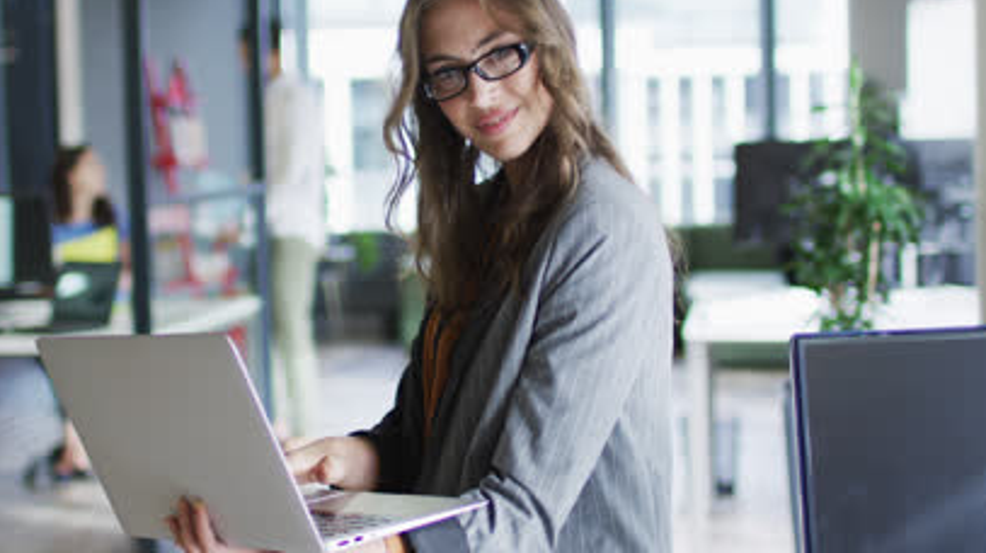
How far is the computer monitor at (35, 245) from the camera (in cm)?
453.5
